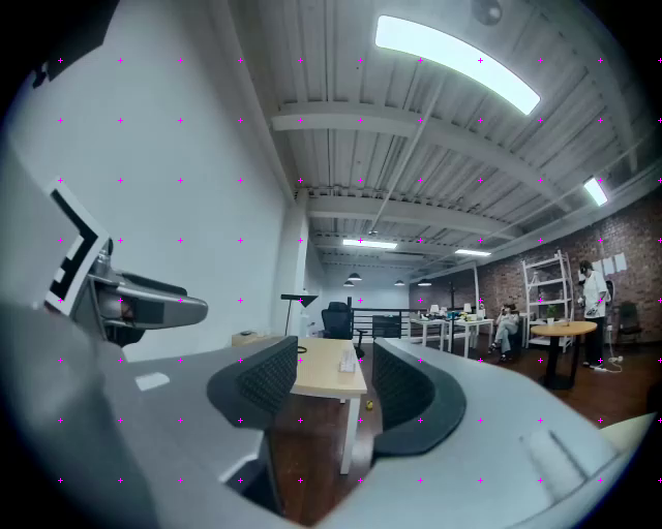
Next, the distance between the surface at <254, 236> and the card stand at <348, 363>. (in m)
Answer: Roughly 1.35 m in a straight line.
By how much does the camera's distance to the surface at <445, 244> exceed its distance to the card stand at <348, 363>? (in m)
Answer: 3.36 m farther.
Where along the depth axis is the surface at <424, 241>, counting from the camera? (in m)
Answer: Close to 4.17 m.
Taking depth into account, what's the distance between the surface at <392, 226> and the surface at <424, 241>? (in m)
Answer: 1.38 m
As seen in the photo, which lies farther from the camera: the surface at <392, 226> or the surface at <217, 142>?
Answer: The surface at <392, 226> lies farther out.
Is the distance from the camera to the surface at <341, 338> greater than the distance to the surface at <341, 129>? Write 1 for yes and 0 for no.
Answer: 1
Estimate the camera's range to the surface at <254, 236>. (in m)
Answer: Looks like 1.43 m.
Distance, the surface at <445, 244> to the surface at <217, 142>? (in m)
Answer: Best guess: 5.51 m.
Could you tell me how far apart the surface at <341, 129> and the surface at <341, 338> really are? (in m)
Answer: That's roughly 2.79 m.
